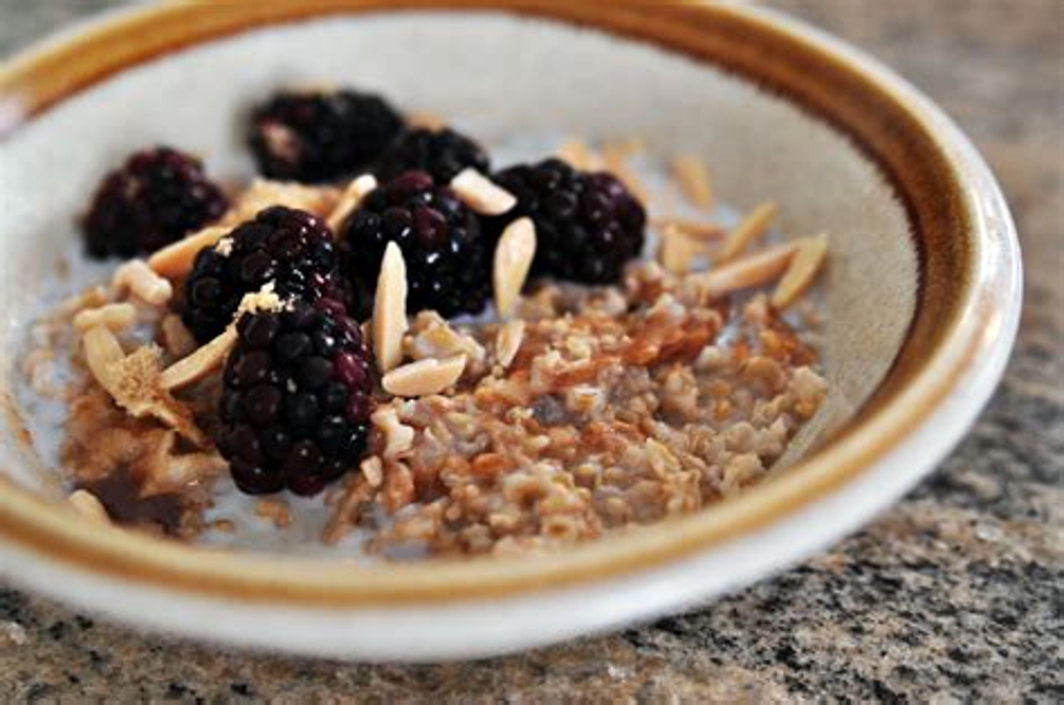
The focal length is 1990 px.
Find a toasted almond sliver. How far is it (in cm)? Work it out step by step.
Pixel: (389, 308)
Endpoints: (384, 371), (393, 243)
Span in pixels = sqrt((393 - 384)^2 + (371 - 243)^2) = 128 px
Actual span ≈ 1.8 cm
Distance from the camera = focal length * actual span / span in pixels = 1990 * 1.8 / 128 = 28.0 cm
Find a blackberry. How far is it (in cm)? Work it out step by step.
Pixel: (295, 398)
Endpoints: (274, 490), (319, 299)
Span in pixels = sqrt((319 - 274)^2 + (490 - 299)^2) = 196 px
Actual span ≈ 2.5 cm
Distance from the camera = focal length * actual span / span in pixels = 1990 * 2.5 / 196 = 25.4 cm
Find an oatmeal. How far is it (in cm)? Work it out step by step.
Pixel: (427, 340)
Endpoints: (37, 333), (811, 346)
Span in pixels = sqrt((811 - 37)^2 + (346 - 333)^2) = 774 px
Actual span ≈ 10.9 cm
Distance from the camera = focal length * actual span / span in pixels = 1990 * 10.9 / 774 = 28.0 cm
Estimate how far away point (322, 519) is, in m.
0.26
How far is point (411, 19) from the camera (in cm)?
35.6
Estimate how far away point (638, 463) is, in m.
0.27
